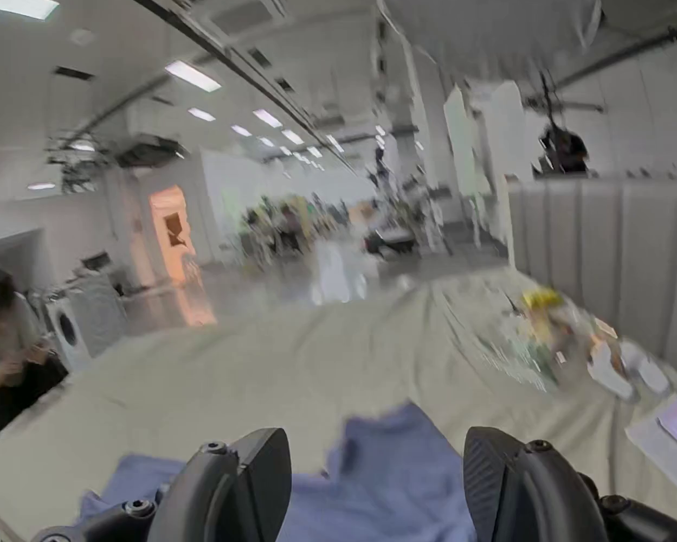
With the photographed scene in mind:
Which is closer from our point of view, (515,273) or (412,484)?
(412,484)

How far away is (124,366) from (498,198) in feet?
12.777

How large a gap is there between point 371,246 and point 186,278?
4.640m

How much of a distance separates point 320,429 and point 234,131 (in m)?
8.313

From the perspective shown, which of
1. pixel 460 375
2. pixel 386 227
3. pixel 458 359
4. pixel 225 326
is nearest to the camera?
pixel 460 375

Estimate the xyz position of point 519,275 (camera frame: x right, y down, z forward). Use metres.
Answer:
(0.665, 0.005, 1.004)

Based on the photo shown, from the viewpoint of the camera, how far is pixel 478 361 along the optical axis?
58.3cm

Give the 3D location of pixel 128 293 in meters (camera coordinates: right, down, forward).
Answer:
(-5.341, 0.441, 6.703)

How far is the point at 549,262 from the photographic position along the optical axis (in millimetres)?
800

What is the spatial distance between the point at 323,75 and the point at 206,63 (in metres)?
4.042

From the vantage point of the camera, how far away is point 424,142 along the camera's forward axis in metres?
5.697

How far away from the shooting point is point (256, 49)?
6086 millimetres

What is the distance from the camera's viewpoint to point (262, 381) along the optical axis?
28.10 inches

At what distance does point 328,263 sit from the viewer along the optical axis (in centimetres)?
477.1

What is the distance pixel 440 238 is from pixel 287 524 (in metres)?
4.601

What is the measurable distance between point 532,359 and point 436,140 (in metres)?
5.908

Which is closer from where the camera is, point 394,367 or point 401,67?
point 394,367

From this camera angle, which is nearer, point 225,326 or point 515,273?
point 515,273

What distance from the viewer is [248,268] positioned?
611.0cm

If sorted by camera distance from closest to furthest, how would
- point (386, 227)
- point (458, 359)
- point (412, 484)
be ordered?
point (412, 484) < point (458, 359) < point (386, 227)

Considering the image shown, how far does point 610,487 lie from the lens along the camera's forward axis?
20.9cm

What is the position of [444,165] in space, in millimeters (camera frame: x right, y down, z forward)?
(2004, -2093, 5532)

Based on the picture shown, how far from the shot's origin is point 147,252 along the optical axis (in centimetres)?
700.4
